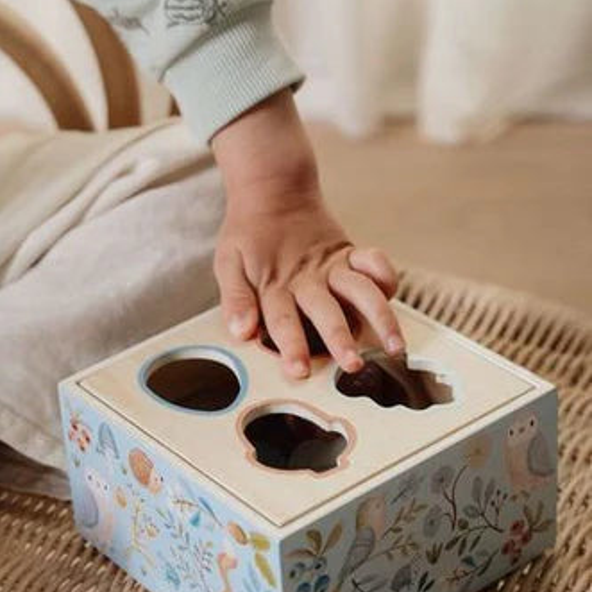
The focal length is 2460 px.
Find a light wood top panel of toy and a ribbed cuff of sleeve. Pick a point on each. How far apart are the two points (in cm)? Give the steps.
Light wood top panel of toy: at (310, 403), depth ~ 93.7 cm
Ribbed cuff of sleeve: at (229, 76), depth ~ 105.1 cm
Offset in the image plane ~ 13.6 cm
Depth offset = 105.1 - 93.7 = 11.4 cm
Straight-line distance = sqrt(offset in the image plane**2 + depth offset**2) = sqrt(13.6**2 + 11.4**2) = 17.7 cm
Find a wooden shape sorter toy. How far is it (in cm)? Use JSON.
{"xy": [310, 485], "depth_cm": 88.3}
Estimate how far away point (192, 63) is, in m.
1.057
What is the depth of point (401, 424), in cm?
91.0
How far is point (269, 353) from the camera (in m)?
0.973
